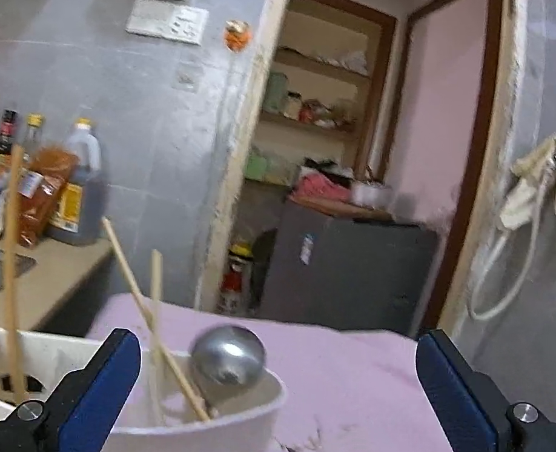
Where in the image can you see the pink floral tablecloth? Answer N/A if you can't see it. (333, 428)
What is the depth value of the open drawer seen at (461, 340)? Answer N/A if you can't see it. N/A
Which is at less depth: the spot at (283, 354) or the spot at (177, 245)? The spot at (283, 354)
